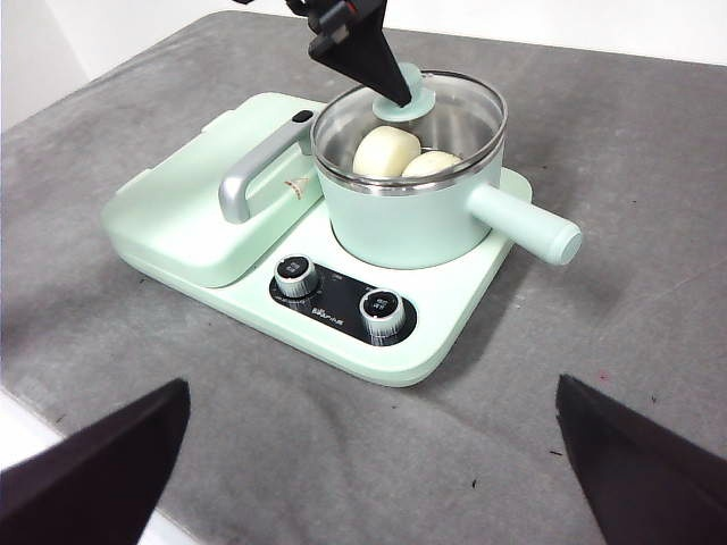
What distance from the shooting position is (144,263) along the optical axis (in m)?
0.477

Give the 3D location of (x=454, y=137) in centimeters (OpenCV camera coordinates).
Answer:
(7.2, -11.7, 45.0)

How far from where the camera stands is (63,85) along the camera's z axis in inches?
58.10

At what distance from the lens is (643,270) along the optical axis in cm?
46.1

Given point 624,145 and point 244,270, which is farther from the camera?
point 624,145

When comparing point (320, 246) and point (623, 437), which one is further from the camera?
point (320, 246)

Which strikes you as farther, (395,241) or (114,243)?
(114,243)

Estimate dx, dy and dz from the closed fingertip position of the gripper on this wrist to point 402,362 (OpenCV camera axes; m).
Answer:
(0.021, 0.036, 0.243)

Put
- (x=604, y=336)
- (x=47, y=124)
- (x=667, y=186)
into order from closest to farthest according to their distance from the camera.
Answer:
1. (x=604, y=336)
2. (x=667, y=186)
3. (x=47, y=124)

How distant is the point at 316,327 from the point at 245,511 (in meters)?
0.138

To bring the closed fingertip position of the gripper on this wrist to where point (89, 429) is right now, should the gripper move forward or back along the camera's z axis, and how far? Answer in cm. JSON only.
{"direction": "back", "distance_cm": 2.7}

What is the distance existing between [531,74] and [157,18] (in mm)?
906

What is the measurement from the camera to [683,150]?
564 mm

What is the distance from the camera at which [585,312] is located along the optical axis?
1.441ft

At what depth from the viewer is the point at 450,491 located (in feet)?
1.162

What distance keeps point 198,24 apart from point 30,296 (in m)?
0.712

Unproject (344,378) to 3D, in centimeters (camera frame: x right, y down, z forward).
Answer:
(-2.3, 9.0, 42.5)

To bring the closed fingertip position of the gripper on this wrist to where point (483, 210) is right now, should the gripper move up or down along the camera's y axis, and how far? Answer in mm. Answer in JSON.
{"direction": "up", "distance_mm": 74}

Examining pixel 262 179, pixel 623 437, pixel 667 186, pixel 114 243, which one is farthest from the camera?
pixel 667 186

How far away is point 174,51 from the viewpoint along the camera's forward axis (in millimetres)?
946

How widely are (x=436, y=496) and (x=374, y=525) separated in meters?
0.046

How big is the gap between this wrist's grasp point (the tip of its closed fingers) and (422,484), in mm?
267

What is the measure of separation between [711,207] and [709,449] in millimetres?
259

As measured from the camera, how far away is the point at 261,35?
37.17 inches

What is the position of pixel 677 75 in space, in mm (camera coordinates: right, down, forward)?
(394, -253, 664)

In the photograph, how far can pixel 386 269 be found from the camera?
0.431 metres

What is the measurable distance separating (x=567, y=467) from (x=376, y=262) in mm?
208
